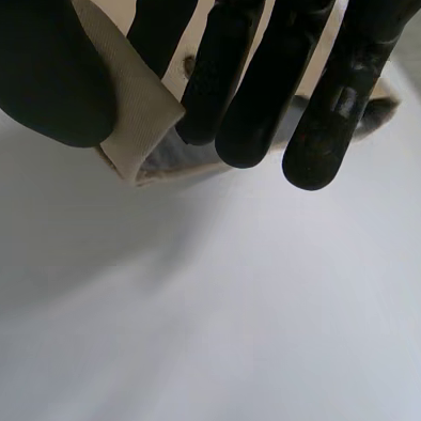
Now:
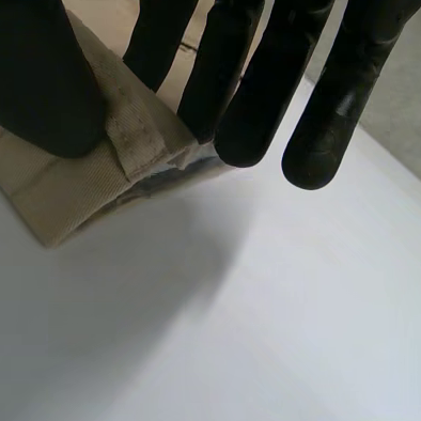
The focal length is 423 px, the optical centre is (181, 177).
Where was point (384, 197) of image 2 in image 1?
out of view
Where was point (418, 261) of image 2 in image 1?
out of view
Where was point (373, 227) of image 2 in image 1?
out of view
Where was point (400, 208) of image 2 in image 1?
out of view
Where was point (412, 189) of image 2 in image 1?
out of view
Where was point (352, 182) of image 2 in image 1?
[416, 208]
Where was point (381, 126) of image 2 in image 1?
out of view
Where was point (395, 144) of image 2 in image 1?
out of view
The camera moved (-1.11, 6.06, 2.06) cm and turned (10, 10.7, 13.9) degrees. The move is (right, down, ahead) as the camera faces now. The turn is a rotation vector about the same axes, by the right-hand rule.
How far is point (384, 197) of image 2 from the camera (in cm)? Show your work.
In image 1: out of view, so can't triangulate
Depth by eye: about 51.5 cm
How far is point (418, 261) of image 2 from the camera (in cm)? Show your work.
In image 1: out of view, so can't triangulate
Depth by eye: about 45.7 cm
